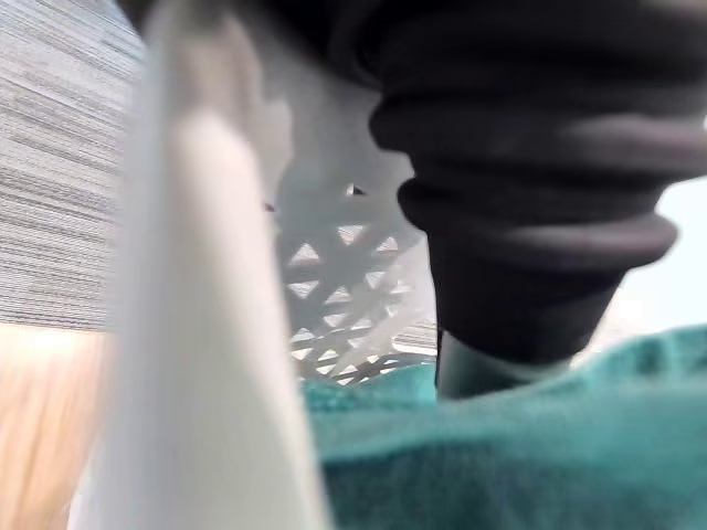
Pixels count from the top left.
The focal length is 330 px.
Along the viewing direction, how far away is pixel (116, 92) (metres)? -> roughly 0.782 m
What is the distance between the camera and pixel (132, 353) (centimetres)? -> roughly 9.5 cm
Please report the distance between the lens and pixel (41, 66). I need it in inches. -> roughly 26.9 in
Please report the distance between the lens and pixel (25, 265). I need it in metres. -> roughly 0.483 m
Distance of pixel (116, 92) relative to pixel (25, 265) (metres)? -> roughly 0.520 m
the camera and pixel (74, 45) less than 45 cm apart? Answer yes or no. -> no
